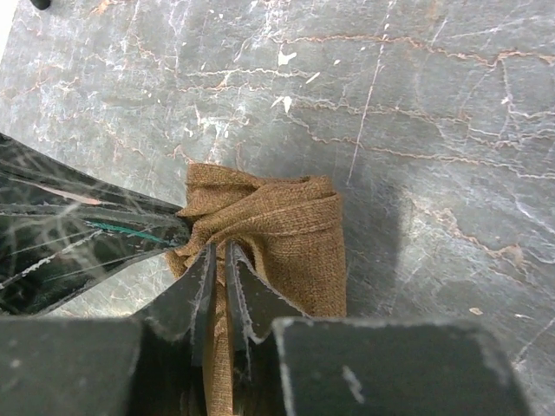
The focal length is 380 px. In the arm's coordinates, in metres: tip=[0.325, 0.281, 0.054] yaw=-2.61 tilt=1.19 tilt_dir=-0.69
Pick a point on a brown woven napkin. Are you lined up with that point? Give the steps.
Brown woven napkin: at (278, 214)
Where the gripper would land, going straight down: (283, 255)
Gap right in the image ≈ 0.025 m
Gap up in the image ≈ 0.012 m
Image right, in the arm's axes = (cos(yaw), sin(yaw)) = (cos(-2.61), sin(-2.61)) = (-0.862, -0.507)
Image up, in the arm's axes = (-sin(yaw), cos(yaw)) = (0.507, -0.862)
Move = gap right × image right + gap up × image up = 0.025 × (-0.862, -0.507) + 0.012 × (0.507, -0.862) = (-0.015, -0.023) m
Target = tip + move = (0.325, 0.281) + (-0.015, -0.023) = (0.310, 0.258) m
Distance to move = √((-0.015)² + (-0.023)²) = 0.027 m
Lined up (within 0.02 m)? 0.027 ≥ 0.02, so no
